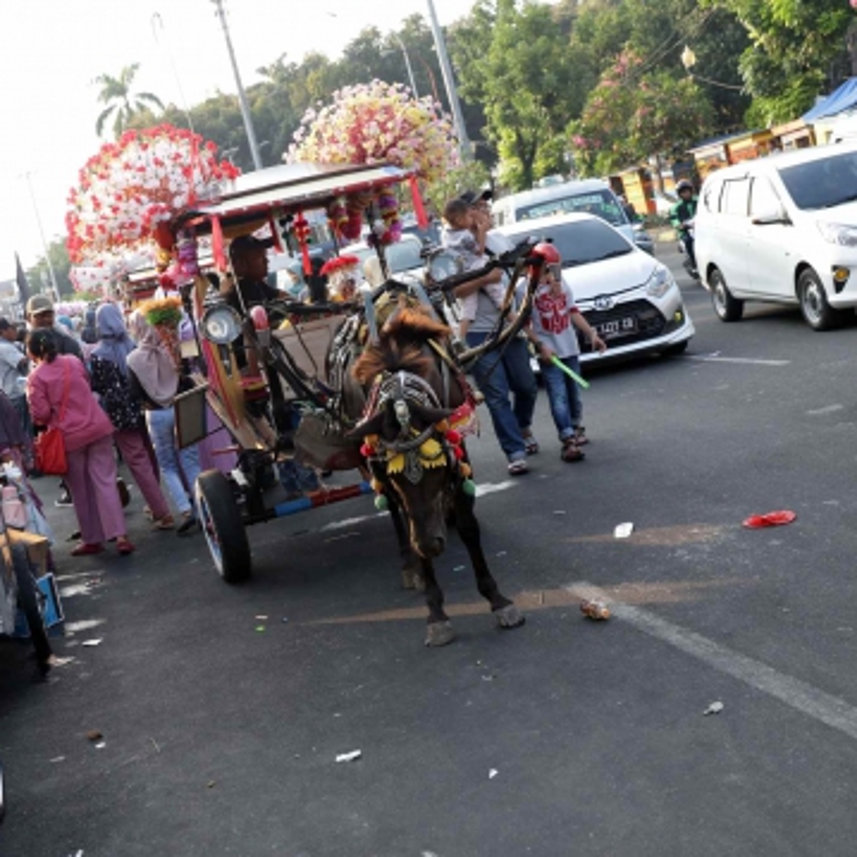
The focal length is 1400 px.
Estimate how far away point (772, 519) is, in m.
7.676
